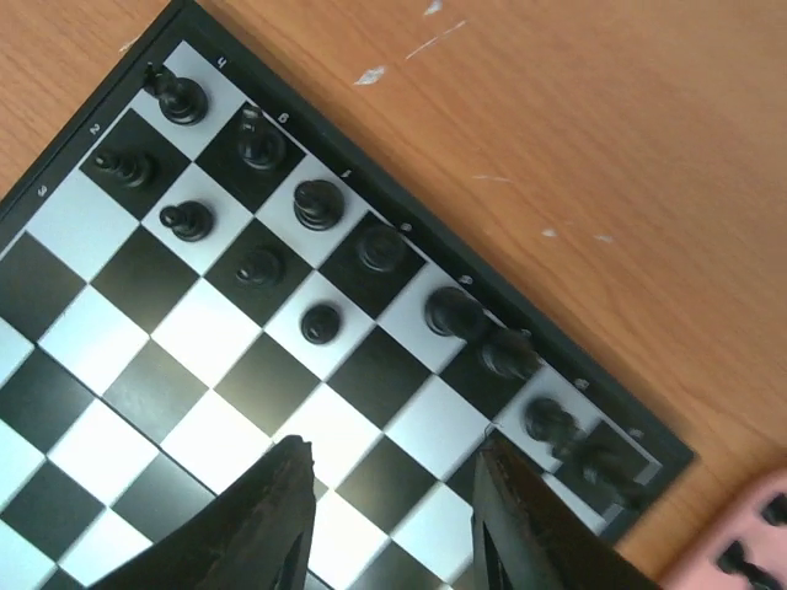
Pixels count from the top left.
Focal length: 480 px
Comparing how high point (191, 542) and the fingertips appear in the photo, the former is lower.
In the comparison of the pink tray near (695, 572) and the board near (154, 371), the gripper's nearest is the board.
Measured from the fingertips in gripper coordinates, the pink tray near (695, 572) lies 133 mm right, 134 mm down and 70 mm forward.
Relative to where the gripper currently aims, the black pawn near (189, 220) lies 77 mm left and 21 mm up.
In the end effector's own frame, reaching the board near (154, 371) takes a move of 97 mm left, 37 mm down and 84 mm forward.
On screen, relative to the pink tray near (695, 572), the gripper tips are higher.
